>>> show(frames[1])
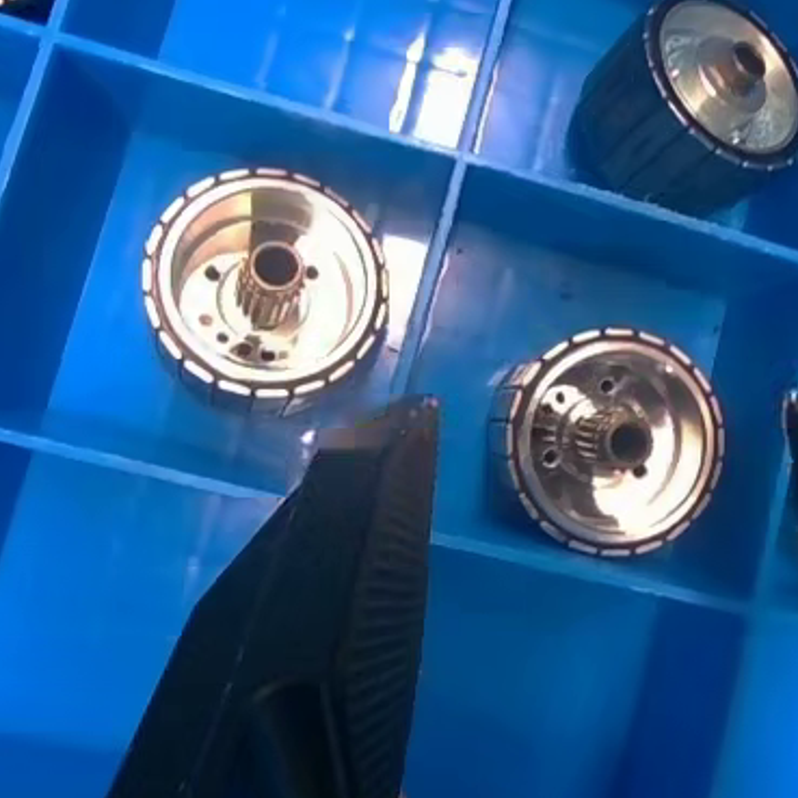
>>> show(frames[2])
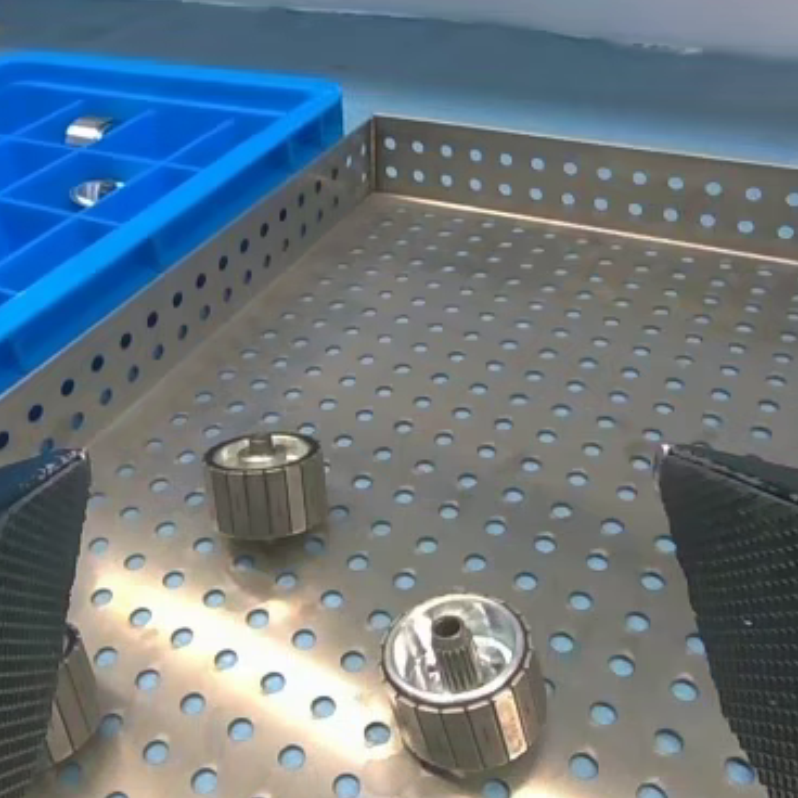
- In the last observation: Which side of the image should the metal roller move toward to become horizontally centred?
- right
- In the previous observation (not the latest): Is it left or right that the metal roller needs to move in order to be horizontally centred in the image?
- left
